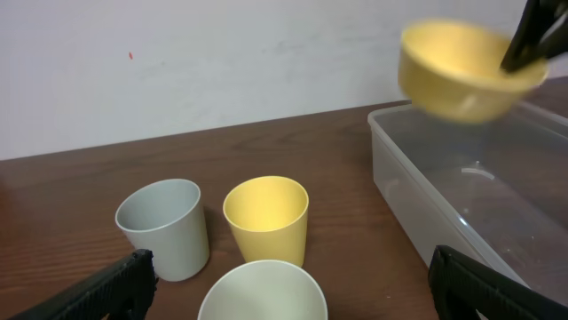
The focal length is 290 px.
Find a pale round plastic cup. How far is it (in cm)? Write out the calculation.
Position in the image: (158, 218)
Opposite edges: (143, 187), (204, 265)
Span in pixels = sqrt((204 - 143)^2 + (265 - 187)^2) = 99 px
True span ≈ 10.1 cm
Depth = focal length * true span / span in pixels = 290 * 10.1 / 99 = 29.6 cm
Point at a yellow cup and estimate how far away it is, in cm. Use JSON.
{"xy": [264, 205], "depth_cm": 30.0}
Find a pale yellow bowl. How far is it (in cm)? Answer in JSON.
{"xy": [454, 83], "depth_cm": 22.7}
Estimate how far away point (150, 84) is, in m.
0.53
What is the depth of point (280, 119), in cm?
59.8
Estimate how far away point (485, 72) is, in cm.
27.0
